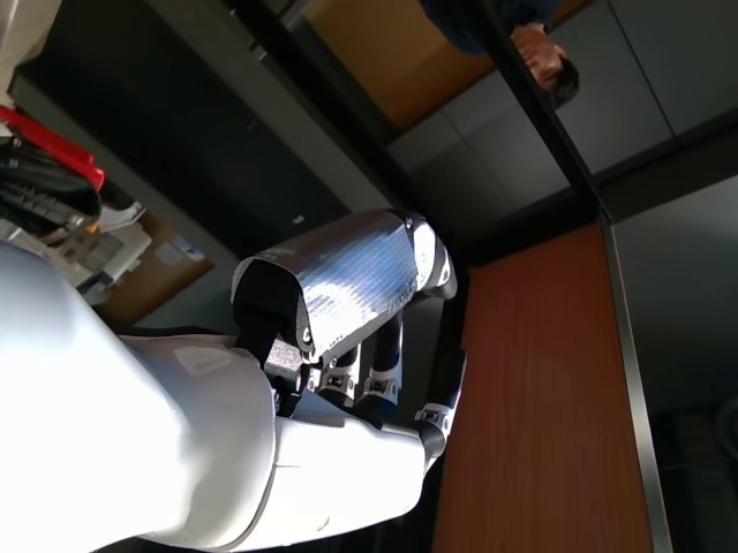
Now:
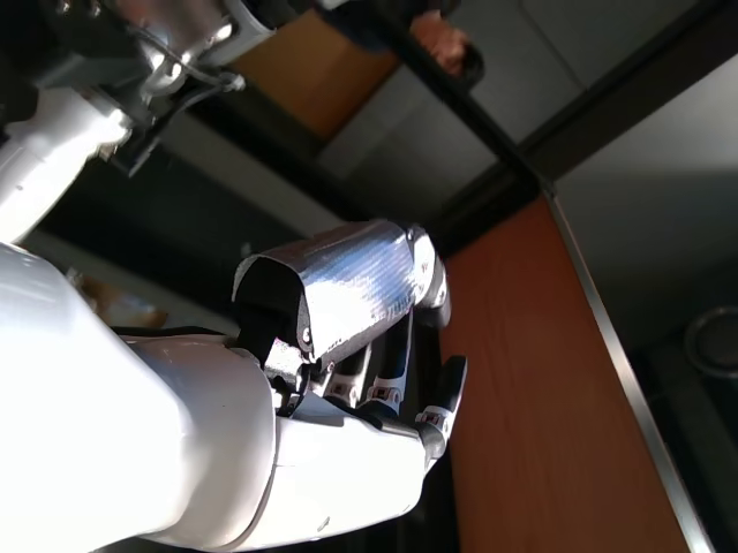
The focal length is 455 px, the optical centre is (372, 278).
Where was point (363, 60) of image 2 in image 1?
[456, 60]
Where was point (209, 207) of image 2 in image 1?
[275, 171]
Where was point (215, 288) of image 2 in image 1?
[262, 249]
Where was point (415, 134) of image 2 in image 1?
[490, 143]
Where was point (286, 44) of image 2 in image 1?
[385, 29]
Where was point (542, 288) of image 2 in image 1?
[576, 309]
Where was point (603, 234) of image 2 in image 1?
[658, 286]
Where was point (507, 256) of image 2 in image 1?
[550, 272]
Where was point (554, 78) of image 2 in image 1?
[645, 117]
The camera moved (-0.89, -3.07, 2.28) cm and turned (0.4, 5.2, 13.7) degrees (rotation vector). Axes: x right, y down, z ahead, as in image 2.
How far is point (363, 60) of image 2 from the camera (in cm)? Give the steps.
Same point in image 1: (456, 60)
Lens distortion: small
Corrected for the turn = (456, 60) rotated by (-0.4, -5.2, -13.7) degrees = (361, 57)
Parallax in y = 57 - 60 = -3 px, too small to triangulate
Estimated depth ~ 219.9 cm
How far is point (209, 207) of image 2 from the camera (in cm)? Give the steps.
Same point in image 1: (275, 171)
Lens distortion: small
Corrected for the turn = (275, 171) rotated by (-0.4, -5.2, -13.7) degrees = (208, 203)
Parallax in y = 203 - 207 = -4 px, too small to triangulate
Estimated depth ~ 247.6 cm
